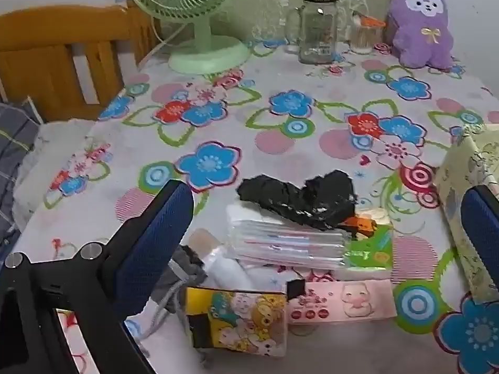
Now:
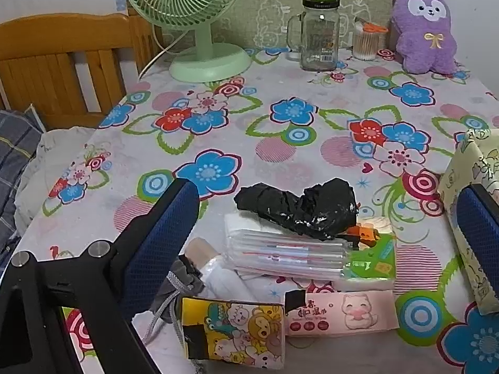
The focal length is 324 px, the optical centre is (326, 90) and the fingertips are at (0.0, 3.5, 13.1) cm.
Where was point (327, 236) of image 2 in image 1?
[327, 226]
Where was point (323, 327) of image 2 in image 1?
[323, 315]
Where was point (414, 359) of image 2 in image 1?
[411, 346]
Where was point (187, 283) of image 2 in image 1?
[191, 273]
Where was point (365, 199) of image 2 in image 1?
[362, 190]
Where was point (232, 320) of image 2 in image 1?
[235, 309]
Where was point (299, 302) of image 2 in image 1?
[299, 291]
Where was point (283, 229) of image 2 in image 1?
[284, 219]
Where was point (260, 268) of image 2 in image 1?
[261, 258]
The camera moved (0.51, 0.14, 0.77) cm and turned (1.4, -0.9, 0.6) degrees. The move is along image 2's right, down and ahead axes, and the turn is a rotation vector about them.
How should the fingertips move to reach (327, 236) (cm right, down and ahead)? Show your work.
Same point in image 1: (327, 226)
Lens distortion: too large to triangulate
Depth ≈ 23.8 cm
Right of the camera ≈ 0.1 cm
Down from the camera ≈ 11.5 cm
Offset = (right, down, depth) - fingertips = (0.1, 11.5, 23.8) - (0.0, 3.5, 13.1) = (0.1, 8.0, 10.7) cm
Would the fingertips close on that exact spot? no
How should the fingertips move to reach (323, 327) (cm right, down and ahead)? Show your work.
Same point in image 1: (323, 315)
Lens distortion: too large to triangulate
Depth ≈ 19.9 cm
Right of the camera ≈ -0.3 cm
Down from the camera ≈ 18.0 cm
Offset = (right, down, depth) - fingertips = (-0.3, 18.0, 19.9) - (0.0, 3.5, 13.1) = (-0.3, 14.5, 6.8) cm
Would the fingertips close on that exact spot? no
